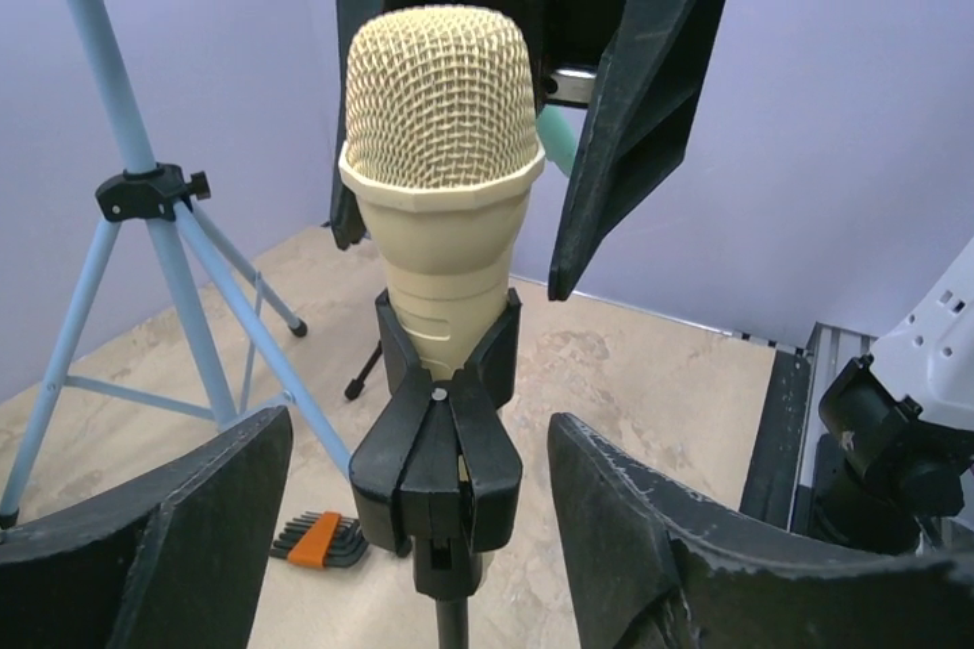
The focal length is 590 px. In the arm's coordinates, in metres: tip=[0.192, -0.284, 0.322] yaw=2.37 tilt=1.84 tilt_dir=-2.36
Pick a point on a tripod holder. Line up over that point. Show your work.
Tripod holder: at (437, 467)
Spot straight below the gripper: (418, 423)
Gap right in the picture: about 0.005 m
Gap up in the picture: about -0.016 m
Picture right, in the arm's axes = (cos(yaw), sin(yaw)) = (cos(2.37), sin(2.37)) = (-0.717, 0.697)
Picture up, in the arm's axes = (-sin(yaw), cos(yaw)) = (-0.697, -0.717)
Move = gap right * picture right + gap up * picture up = 0.005 * (-0.717, 0.697) + (-0.016) * (-0.697, -0.717) = (0.008, 0.015) m
Goal = tip + move = (0.192, -0.284) + (0.008, 0.015) = (0.200, -0.269) m
Distance to move = sqrt(0.008^2 + 0.015^2) = 0.017 m
Already lined up (within 0.02 m)? 0.017 < 0.02, so yes
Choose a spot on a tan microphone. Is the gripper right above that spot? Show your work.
Tan microphone: at (441, 156)
Spot straight below the gripper: (418, 423)
Gap right in the picture: about 0.009 m
Gap up in the picture: about 0.014 m
Picture right, in the arm's axes = (cos(yaw), sin(yaw)) = (cos(2.37), sin(2.37)) = (-0.717, 0.697)
Picture up, in the arm's axes = (-sin(yaw), cos(yaw)) = (-0.697, -0.717)
Move = gap right * picture right + gap up * picture up = 0.009 * (-0.717, 0.697) + 0.014 * (-0.697, -0.717) = (-0.016, -0.004) m
Goal = tip + move = (0.192, -0.284) + (-0.016, -0.004) = (0.176, -0.288) m
Distance to move = sqrt((-0.016)^2 + (-0.004)^2) = 0.016 m
Lined up (within 0.02 m)? 0.016 < 0.02, so yes
